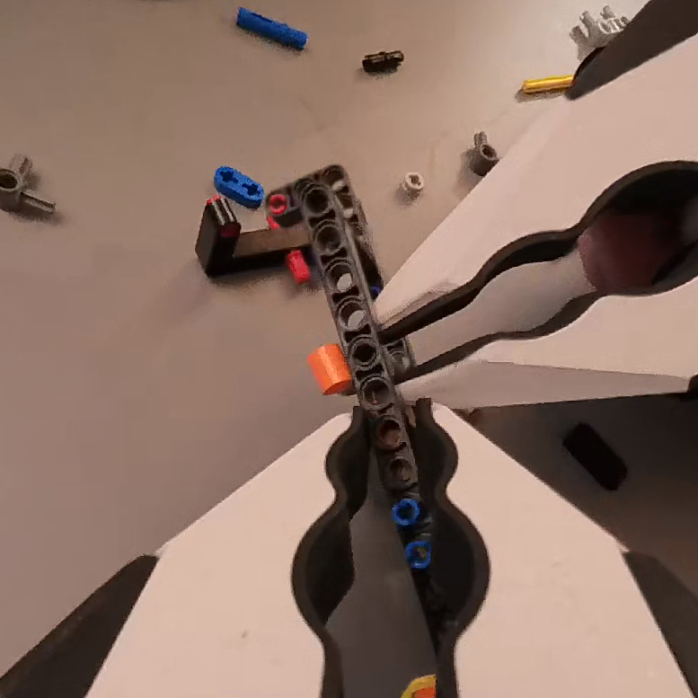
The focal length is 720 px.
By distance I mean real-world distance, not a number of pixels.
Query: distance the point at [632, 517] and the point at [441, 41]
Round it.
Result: 20 centimetres.
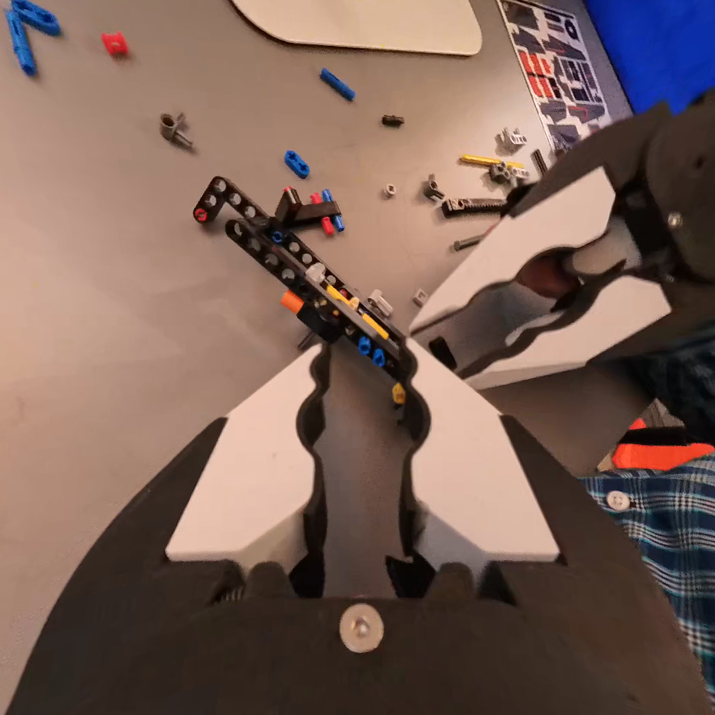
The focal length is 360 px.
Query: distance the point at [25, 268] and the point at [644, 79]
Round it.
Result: 63 centimetres.
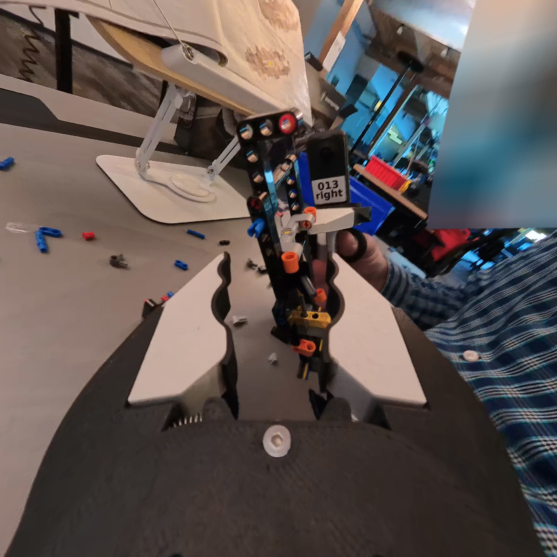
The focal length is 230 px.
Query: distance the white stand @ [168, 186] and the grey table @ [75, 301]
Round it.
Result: 24 centimetres.
